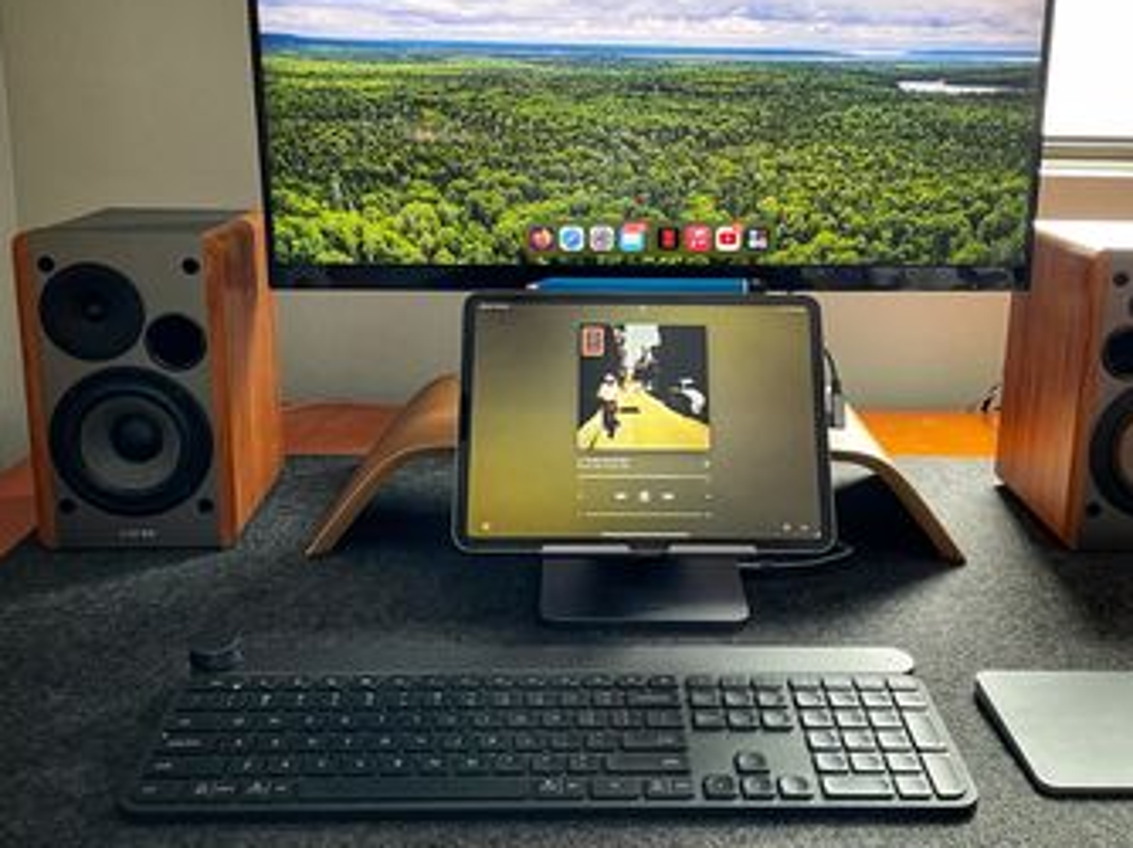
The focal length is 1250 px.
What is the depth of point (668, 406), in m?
0.96
